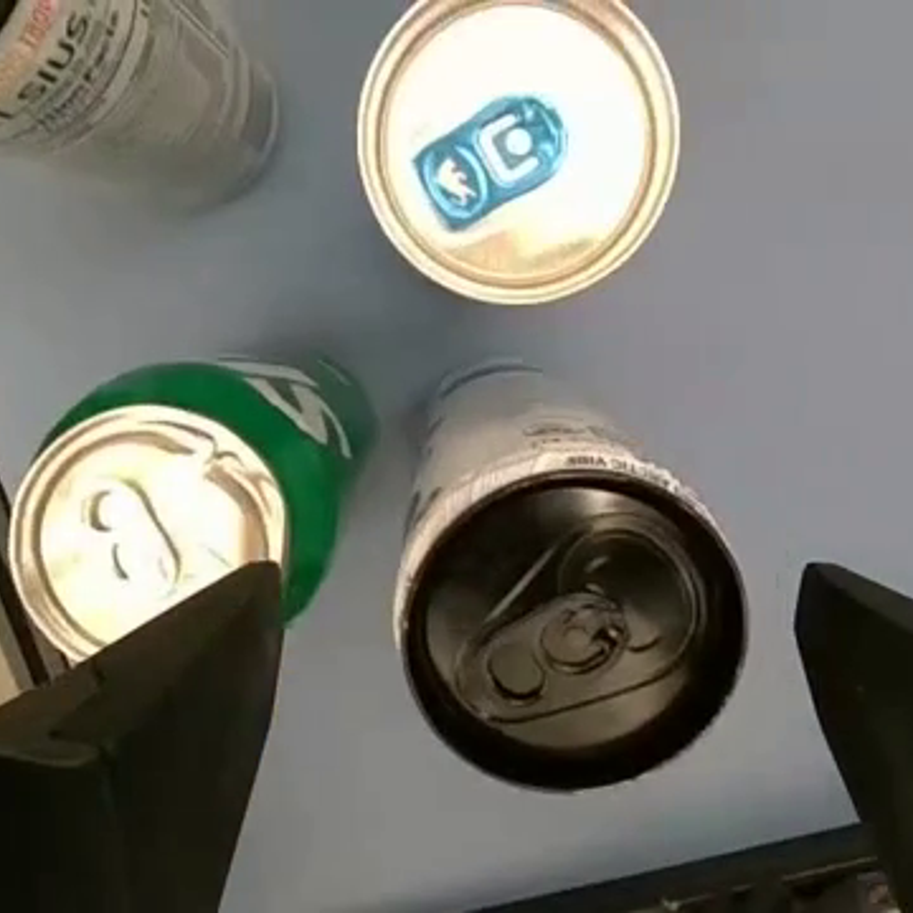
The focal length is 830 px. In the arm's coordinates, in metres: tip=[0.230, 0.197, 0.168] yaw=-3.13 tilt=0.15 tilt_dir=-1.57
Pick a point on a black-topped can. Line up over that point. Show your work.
Black-topped can: at (569, 622)
Where the gripper would land: (538, 560)
Gap right in the picture ~ 0.005 m
Gap up in the picture ~ -0.010 m
Picture right, in the arm's axes = (cos(yaw), sin(yaw)) = (cos(-3.13), sin(-3.13)) = (-1.000, -0.012)
Picture up, in the arm's axes = (-sin(yaw), cos(yaw)) = (0.012, -1.000)
Move = gap right * picture right + gap up * picture up = 0.005 * (-1.000, -0.012) + (-0.010) * (0.012, -1.000) = (-0.005, 0.010) m
Goal = tip + move = (0.230, 0.197) + (-0.005, 0.010) = (0.225, 0.207) m
Length of the move = sqrt((-0.005)**2 + 0.010**2) = 0.011 m
Lined up to begin with (within 0.02 m)? 0.011 < 0.02, so yes
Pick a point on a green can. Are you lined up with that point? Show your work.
Green can: at (161, 518)
Where the gripper would land: (538, 560)
Gap right in the picture ~ -0.066 m
Gap up in the picture ~ -0.001 m
Picture right, in the arm's axes = (cos(yaw), sin(yaw)) = (cos(-3.13), sin(-3.13)) = (-1.000, -0.012)
Picture up, in the arm's axes = (-sin(yaw), cos(yaw)) = (0.012, -1.000)
Move = gap right * picture right + gap up * picture up = -0.066 * (-1.000, -0.012) + (-0.001) * (0.012, -1.000) = (0.066, 0.002) m
Goal = tip + move = (0.230, 0.197) + (0.066, 0.002) = (0.296, 0.199) m
Length of the move = sqrt(0.066**2 + 0.002**2) = 0.066 m
Lined up (within 0.02 m)? 0.066 >= 0.02, so no
